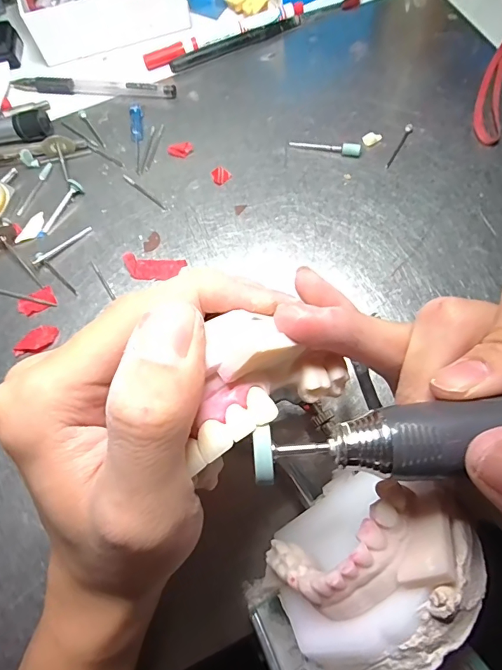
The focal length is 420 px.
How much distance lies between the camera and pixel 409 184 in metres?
0.278

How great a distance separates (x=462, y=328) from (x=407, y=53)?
30.3 cm

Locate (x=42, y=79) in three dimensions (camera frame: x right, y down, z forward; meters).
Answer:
(-0.164, -0.201, 0.331)

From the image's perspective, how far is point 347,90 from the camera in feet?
1.031

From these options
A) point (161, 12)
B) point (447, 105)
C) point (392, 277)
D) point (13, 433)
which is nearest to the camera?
point (13, 433)

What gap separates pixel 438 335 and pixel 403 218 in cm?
16.6

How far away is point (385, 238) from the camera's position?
26.4 cm

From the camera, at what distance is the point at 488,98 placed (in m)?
0.299

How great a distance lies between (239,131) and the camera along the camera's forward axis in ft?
0.997

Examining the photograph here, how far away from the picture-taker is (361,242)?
26.4 centimetres

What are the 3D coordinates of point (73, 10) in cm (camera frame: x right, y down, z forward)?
(-13.8, -25.2, 32.6)

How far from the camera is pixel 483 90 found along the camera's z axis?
0.303 metres

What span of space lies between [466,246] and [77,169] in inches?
10.52

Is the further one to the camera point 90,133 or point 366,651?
point 90,133

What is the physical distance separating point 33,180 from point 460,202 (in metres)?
0.291

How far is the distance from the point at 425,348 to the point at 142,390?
3.33 inches

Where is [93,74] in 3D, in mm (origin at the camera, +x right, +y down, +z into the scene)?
(-126, -209, 337)

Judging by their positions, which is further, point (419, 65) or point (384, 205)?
point (419, 65)

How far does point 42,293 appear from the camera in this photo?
262 mm

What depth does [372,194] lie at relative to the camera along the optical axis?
27.7 cm

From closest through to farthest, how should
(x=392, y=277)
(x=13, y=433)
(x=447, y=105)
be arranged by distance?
(x=13, y=433) < (x=392, y=277) < (x=447, y=105)

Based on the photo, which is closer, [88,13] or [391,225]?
[391,225]

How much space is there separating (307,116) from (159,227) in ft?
0.453
